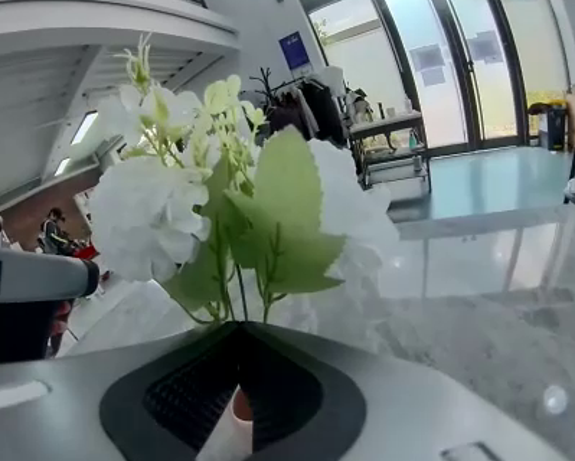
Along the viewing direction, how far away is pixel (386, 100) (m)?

Approximately 2.64 metres

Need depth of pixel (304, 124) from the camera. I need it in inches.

Approximately 100 inches

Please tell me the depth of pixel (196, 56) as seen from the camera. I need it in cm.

Approximately 272 centimetres

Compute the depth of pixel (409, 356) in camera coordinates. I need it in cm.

Approximately 24 centimetres

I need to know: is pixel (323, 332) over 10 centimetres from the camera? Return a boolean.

True

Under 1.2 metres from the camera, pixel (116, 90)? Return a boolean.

False

